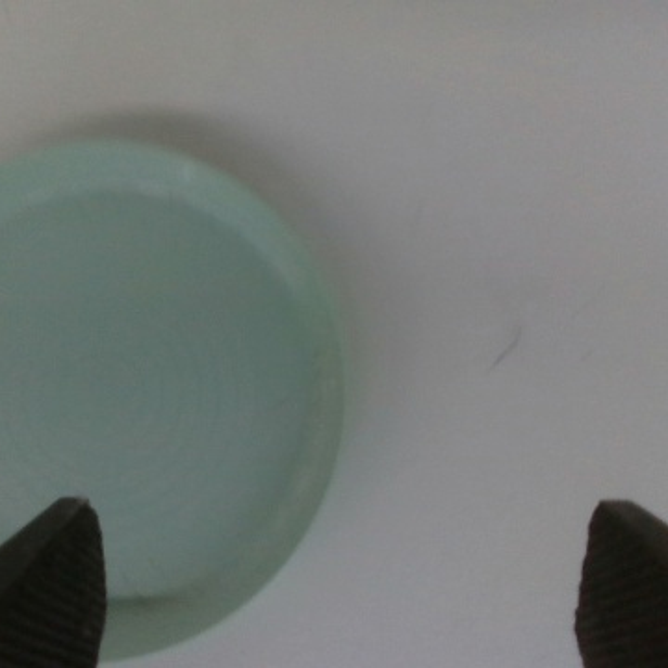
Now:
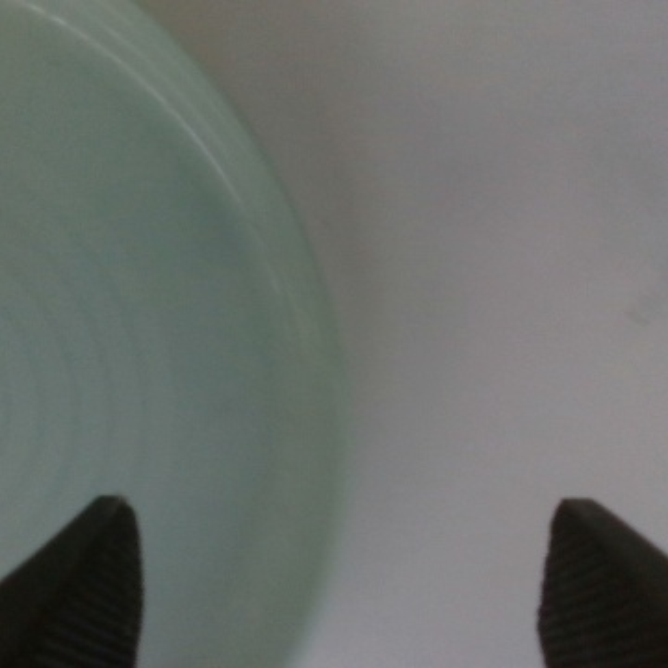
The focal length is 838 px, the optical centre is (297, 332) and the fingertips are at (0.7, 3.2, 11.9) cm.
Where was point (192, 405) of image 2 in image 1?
[263, 399]
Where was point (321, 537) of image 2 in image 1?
[330, 479]
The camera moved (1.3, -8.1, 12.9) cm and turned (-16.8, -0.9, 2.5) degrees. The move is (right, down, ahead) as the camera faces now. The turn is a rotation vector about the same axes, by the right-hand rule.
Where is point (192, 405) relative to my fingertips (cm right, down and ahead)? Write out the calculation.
Same point in image 1: (263, 399)
Lens distortion: small
Without the rotation = (263, 399) rotated by (16.8, 0.9, -2.5) degrees = (273, 152)
Parallax in y = 152 - 405 = -253 px
Pixels from centre = 152 - 332 = -180 px
Depth = (focal length · move down - pixels from centre · move ahead) / parallax = (838 · (-8.1) - (-180) · 12.9) / (-253) = (-6787.8 - (-2322)) / (-253) = -4465.8 / (-253) = 17.7 cm
Right of the camera = (x - centre x) · depth / focal length = (192 - 297) · 17.7 / 838 = -2.2 cm
Down from the camera = (y - centre y) · depth / focal length = (405 - 332) · 17.7 / 838 = 1.5 cm
Offset = (right, down, depth) - fingertips = (-2.2, 1.5, 17.7) - (0.7, 3.2, 11.9) = (-2.9, -1.7, 5.8) cm
If I closed now, would that point be between the fingertips? no
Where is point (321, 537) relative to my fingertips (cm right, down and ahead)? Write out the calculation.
Same point in image 1: (330, 479)
Lens distortion: small
Without the rotation = (330, 479) rotated by (16.8, 0.9, -2.5) degrees = (344, 230)
Parallax in y = 230 - 537 = -307 px
Pixels from centre = 230 - 332 = -102 px
Depth = (focal length · move down - pixels from centre · move ahead) / parallax = (838 · (-8.1) - (-102) · 12.9) / (-307) = (-6787.8 - (-1315.8)) / (-307) = -5472 / (-307) = 17.8 cm
Right of the camera = (x - centre x) · depth / focal length = (321 - 297) · 17.8 / 838 = 0.5 cm
Down from the camera = (y - centre y) · depth / focal length = (537 - 332) · 17.8 / 838 = 4.4 cm
Offset = (right, down, depth) - fingertips = (0.5, 4.4, 17.8) - (0.7, 3.2, 11.9) = (-0.2, 1.2, 5.9) cm
If I closed now, would that point be between the fingertips? no
